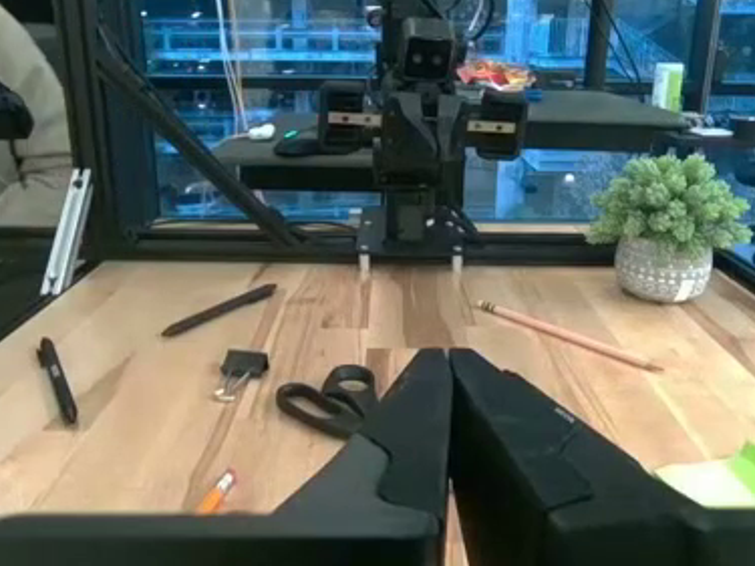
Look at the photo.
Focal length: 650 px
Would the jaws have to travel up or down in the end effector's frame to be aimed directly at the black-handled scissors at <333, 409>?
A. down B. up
A
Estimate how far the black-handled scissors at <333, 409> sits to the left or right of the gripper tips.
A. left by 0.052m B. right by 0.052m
A
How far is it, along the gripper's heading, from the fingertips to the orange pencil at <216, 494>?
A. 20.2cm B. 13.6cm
A
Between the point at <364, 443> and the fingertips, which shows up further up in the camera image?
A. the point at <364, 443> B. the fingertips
B
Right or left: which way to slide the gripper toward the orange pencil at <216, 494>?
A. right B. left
B
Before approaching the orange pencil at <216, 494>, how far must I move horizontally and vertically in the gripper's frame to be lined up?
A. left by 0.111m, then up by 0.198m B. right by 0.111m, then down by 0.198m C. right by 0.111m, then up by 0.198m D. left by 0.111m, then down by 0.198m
D
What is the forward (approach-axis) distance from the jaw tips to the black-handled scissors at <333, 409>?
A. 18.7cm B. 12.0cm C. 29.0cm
C
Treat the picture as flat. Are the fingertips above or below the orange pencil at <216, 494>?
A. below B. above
B
